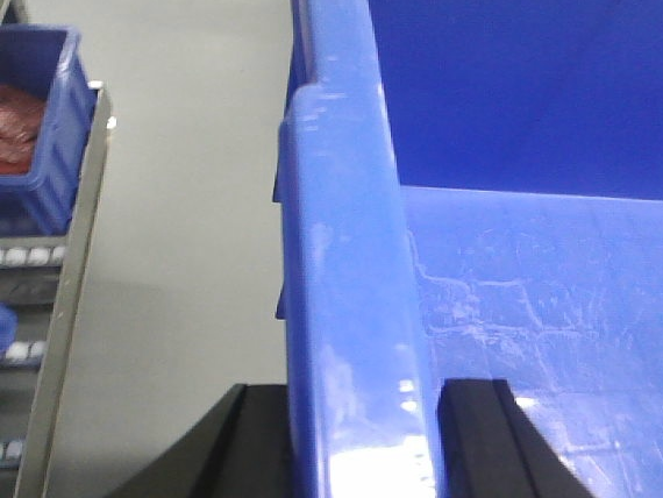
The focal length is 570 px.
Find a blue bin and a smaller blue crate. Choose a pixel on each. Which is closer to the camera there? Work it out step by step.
Blue bin: at (349, 344), depth ≈ 9.5 cm
Smaller blue crate: at (58, 147), depth ≈ 96.0 cm
Compare the depths: 9.5 < 96.0
Answer: blue bin
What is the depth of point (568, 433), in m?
0.296
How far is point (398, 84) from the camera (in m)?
0.263
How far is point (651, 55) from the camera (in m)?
0.267
